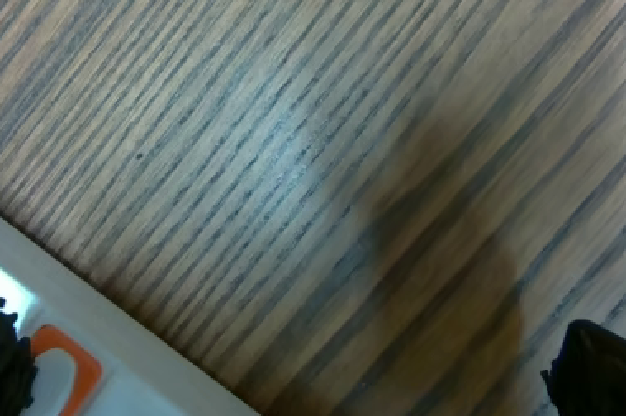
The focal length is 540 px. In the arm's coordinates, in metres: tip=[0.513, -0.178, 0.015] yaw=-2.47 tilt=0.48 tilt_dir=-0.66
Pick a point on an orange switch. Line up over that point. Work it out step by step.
Orange switch: at (48, 382)
Where the gripper would land: (312, 314)
Gap right in the picture: about -0.048 m
Gap up in the picture: about -0.009 m
Picture right, in the arm's axes = (cos(yaw), sin(yaw)) = (cos(-2.47), sin(-2.47)) = (-0.783, -0.622)
Picture up, in the arm's axes = (-sin(yaw), cos(yaw)) = (0.622, -0.783)
Move = gap right * picture right + gap up * picture up = -0.048 * (-0.783, -0.622) + (-0.009) * (0.622, -0.783) = (0.032, 0.037) m
New position = tip + move = (0.513, -0.178) + (0.032, 0.037) = (0.545, -0.141) m
Distance to move = sqrt(0.032^2 + 0.037^2) = 0.049 m
Lined up already (within 0.02 m)? 0.049 >= 0.02, so no
